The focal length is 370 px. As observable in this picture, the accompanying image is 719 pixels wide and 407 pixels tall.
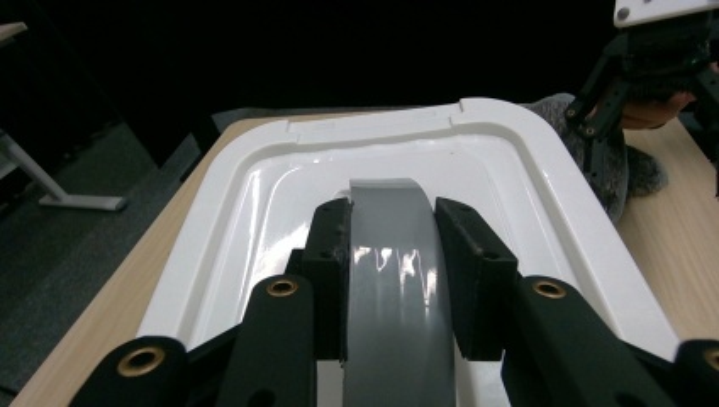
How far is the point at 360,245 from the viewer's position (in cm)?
8.3

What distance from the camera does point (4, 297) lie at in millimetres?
1368

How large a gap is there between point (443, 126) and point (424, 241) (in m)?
0.108

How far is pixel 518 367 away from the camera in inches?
2.58

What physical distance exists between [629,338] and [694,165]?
0.386 metres

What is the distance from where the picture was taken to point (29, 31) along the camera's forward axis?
181.5 centimetres

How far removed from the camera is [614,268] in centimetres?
10.1

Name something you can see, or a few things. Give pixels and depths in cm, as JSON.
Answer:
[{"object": "grey handle", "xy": [390, 255], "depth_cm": 8.1}]

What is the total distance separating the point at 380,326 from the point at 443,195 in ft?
0.302

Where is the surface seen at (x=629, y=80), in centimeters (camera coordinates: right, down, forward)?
(19.8, -9.0, 26.7)

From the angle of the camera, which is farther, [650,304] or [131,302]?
[131,302]

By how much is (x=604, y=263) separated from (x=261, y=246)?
4.66 inches

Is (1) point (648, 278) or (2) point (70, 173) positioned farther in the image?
(2) point (70, 173)

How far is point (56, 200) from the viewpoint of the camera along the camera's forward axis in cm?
169.3

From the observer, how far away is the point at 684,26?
236 millimetres

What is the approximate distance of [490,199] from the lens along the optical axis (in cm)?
14.7

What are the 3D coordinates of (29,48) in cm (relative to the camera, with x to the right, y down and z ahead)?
(-164.1, -77.3, 182.0)

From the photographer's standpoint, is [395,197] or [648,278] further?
[648,278]
